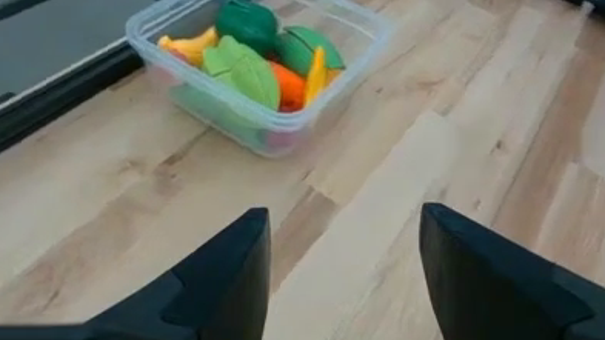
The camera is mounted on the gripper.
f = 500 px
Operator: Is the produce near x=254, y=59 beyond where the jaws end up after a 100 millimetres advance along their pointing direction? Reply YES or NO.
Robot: YES
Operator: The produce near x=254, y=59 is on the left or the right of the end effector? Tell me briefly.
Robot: Confirmed: left.
